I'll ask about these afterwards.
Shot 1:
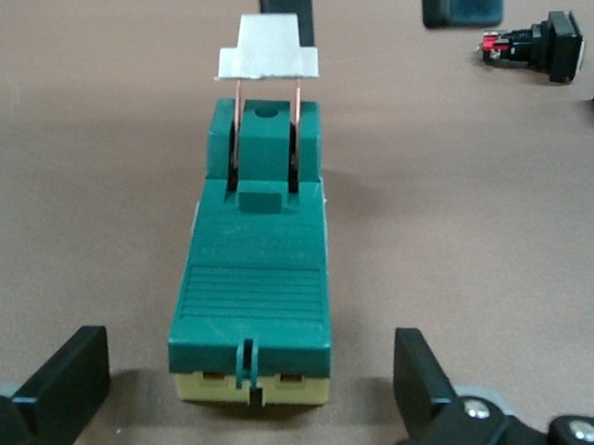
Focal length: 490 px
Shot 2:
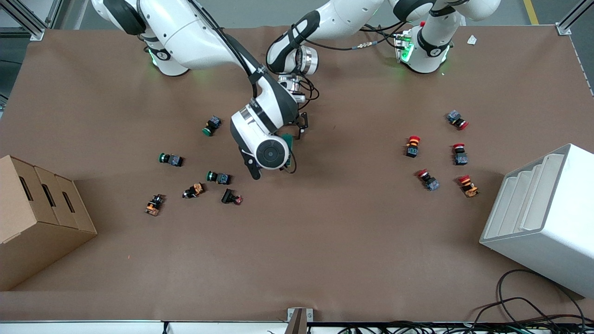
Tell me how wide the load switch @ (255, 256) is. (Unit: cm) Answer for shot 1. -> 4.2 cm
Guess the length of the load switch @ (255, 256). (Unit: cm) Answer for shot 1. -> I'd say 10.8 cm.
